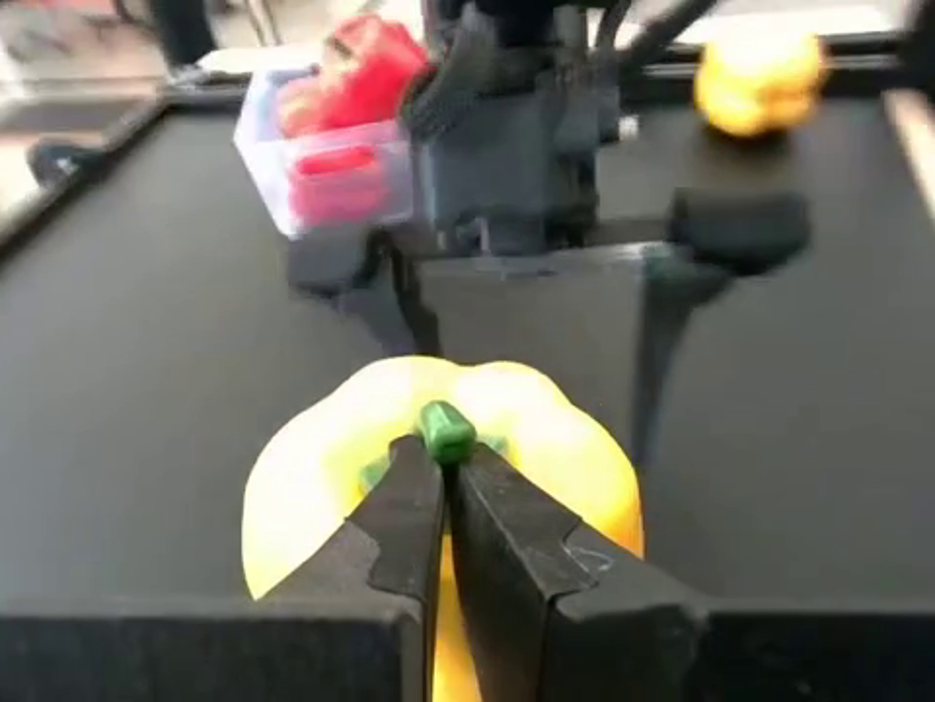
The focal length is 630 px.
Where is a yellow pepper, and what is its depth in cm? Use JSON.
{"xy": [760, 71], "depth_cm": 44.7}
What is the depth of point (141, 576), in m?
0.303
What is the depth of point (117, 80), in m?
3.516
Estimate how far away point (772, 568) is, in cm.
25.6
